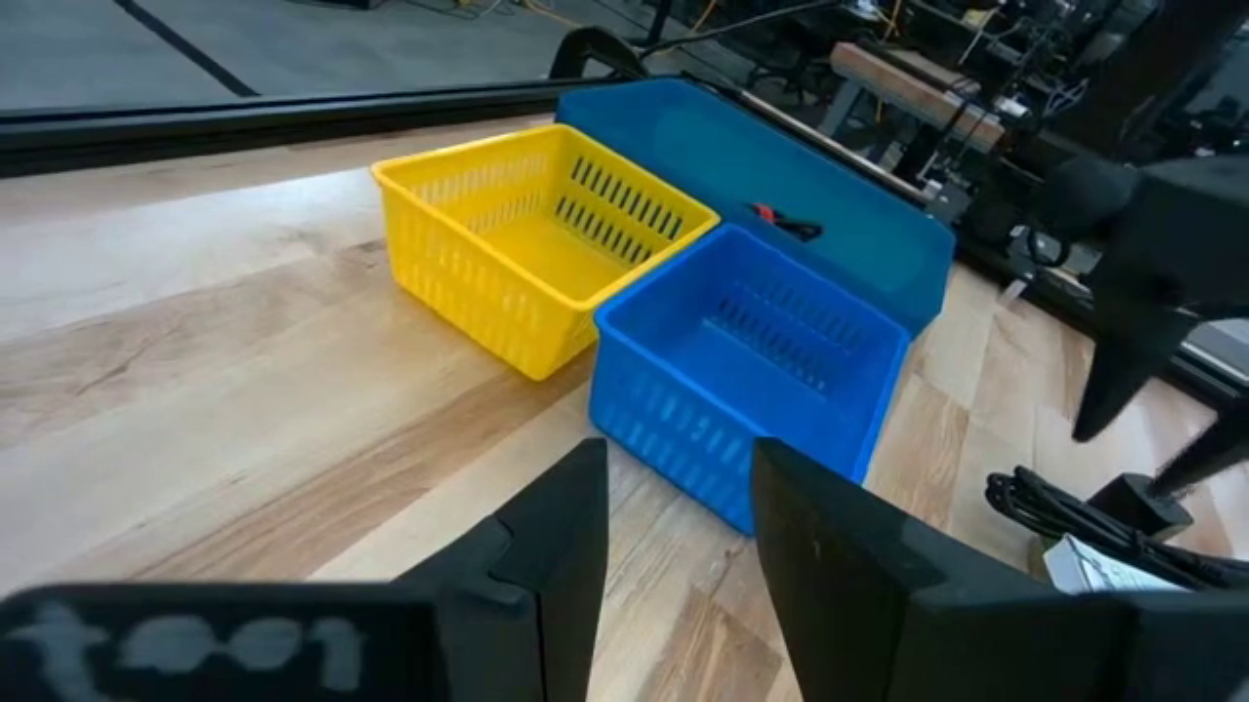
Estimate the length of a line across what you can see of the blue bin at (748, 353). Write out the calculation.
Real size ~ 11.1 cm
Edge pixels: (623, 291), (868, 462)
Size in pixels = sqrt((868 - 623)**2 + (462 - 291)**2) = 299 px
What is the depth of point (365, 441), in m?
0.226
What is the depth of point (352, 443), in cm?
22.4
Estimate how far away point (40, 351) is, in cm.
20.6
